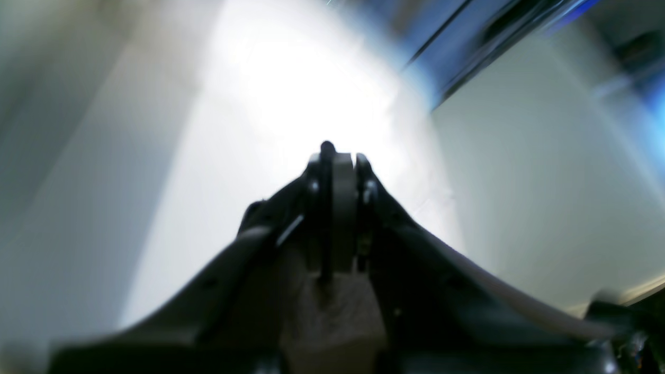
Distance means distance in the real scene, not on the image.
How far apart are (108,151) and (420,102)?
32.30 inches

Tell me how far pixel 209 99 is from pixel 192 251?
10.01 inches

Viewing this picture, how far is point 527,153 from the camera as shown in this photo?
676 millimetres

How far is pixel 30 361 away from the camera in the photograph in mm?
240

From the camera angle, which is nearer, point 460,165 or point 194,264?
point 194,264

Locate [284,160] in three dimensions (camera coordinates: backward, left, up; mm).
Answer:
(-501, 83, 47)

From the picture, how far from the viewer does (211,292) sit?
0.059 m

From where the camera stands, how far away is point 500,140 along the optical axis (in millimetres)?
724

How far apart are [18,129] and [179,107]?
0.174 meters

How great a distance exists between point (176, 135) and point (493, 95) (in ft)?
2.497

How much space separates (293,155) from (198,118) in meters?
0.162

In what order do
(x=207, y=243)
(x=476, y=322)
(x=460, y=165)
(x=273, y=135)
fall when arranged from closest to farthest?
(x=476, y=322), (x=207, y=243), (x=273, y=135), (x=460, y=165)

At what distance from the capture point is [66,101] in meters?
0.352

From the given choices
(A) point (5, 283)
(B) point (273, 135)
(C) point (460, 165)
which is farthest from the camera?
(C) point (460, 165)

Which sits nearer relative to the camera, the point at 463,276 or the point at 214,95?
the point at 463,276

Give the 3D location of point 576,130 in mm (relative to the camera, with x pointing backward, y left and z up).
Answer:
(-619, -535, 124)

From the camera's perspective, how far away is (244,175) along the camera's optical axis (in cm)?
44.4

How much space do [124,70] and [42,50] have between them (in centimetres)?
8.5

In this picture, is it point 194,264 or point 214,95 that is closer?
point 194,264

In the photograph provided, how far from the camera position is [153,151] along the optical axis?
0.382 metres

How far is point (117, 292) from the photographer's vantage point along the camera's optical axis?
30.0 cm

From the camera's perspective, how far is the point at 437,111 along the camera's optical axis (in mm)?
885

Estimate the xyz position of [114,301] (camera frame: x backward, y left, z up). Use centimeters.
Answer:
(-29.5, 22.5, -11.8)
